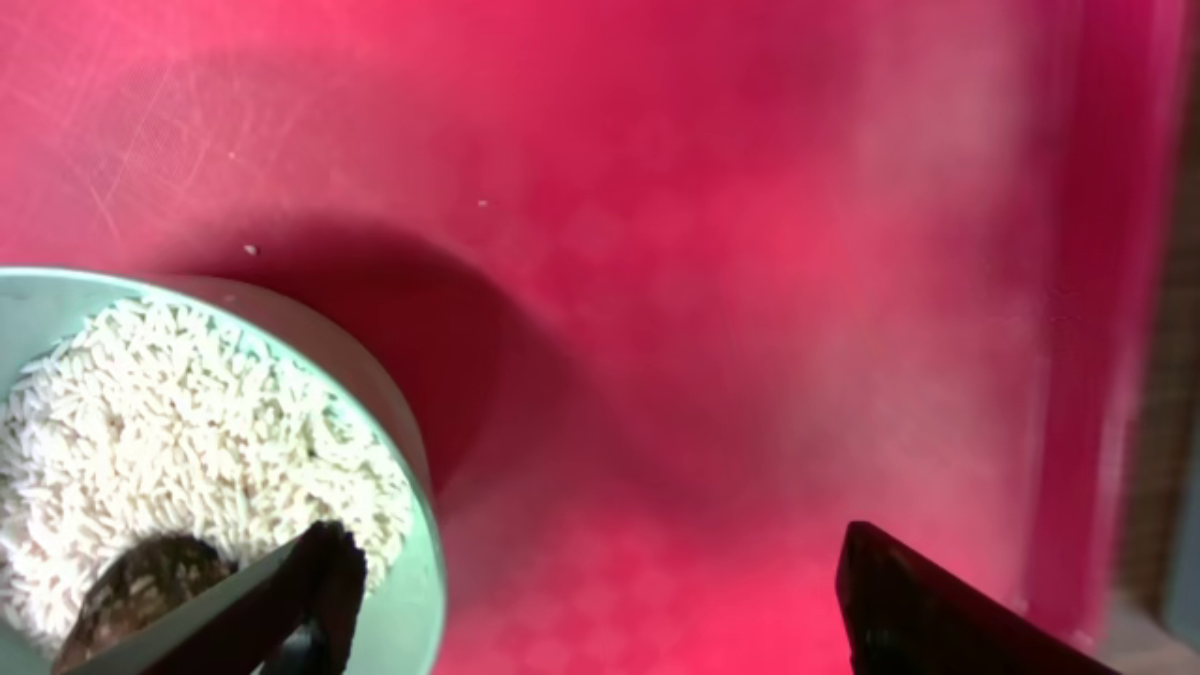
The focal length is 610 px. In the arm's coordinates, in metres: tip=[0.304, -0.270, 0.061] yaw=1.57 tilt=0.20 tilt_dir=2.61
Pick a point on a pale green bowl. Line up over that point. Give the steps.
Pale green bowl: pixel (47, 297)
Spot straight below the gripper: (571, 398)
Offset right in the picture ≈ -0.105 m
Offset up in the picture ≈ 0.033 m
Picture right, in the arm's axes = (cos(yaw), sin(yaw)) = (cos(1.57), sin(1.57)) = (0.001, 1.000)
Picture up, in the arm's axes = (-sin(yaw), cos(yaw)) = (-1.000, 0.001)
Move = offset right * picture right + offset up * picture up = -0.105 * (0.001, 1.000) + 0.033 * (-1.000, 0.001) = (-0.033, -0.105) m
Target = tip + move = (0.304, -0.270) + (-0.033, -0.105) = (0.271, -0.375) m
Distance to move = sqrt((-0.033)^2 + (-0.105)^2) = 0.110 m
Lined up already (within 0.02 m)? 0.110 >= 0.02, so no
